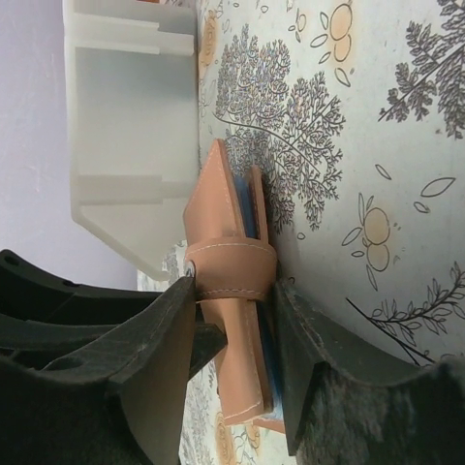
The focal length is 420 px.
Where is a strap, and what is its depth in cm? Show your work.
Position in the image: (235, 261)
Endpoints: (195, 269), (275, 267)
Apparent size = sqrt((275 - 195)^2 + (269 - 267)^2) = 80 px
Physical size ≈ 2.8 cm
Distance = focal length * physical size / apparent size = 420 * 2.8 / 80 = 14.7 cm
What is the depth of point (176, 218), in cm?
26.5
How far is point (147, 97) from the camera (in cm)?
25.3
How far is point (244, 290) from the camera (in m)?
0.144
